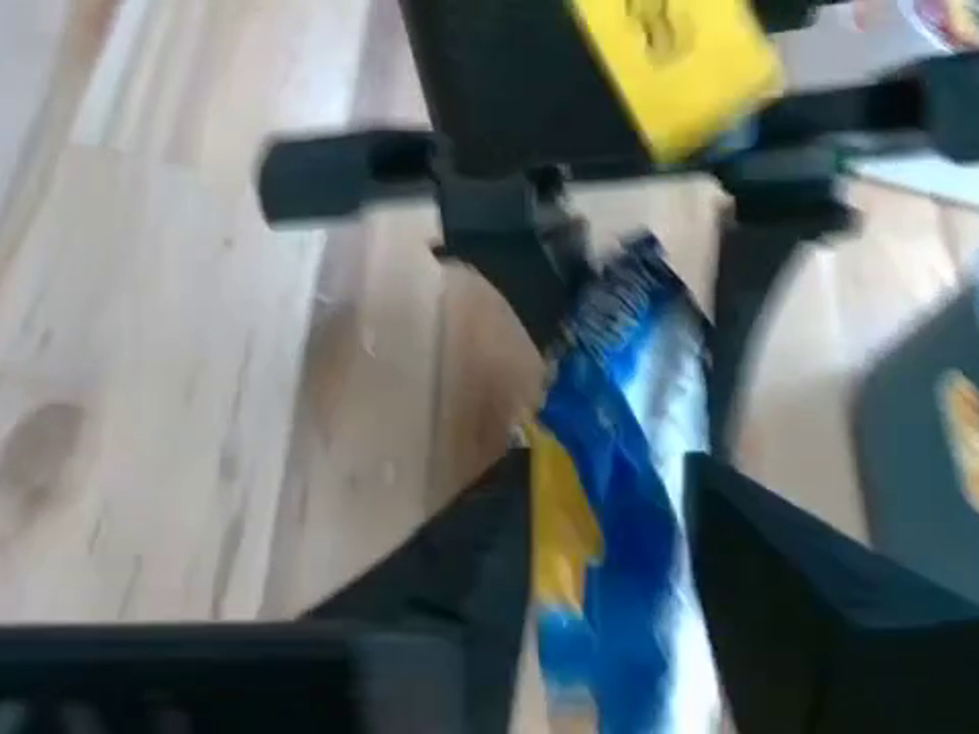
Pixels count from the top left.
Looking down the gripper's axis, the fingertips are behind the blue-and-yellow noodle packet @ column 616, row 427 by 11mm.
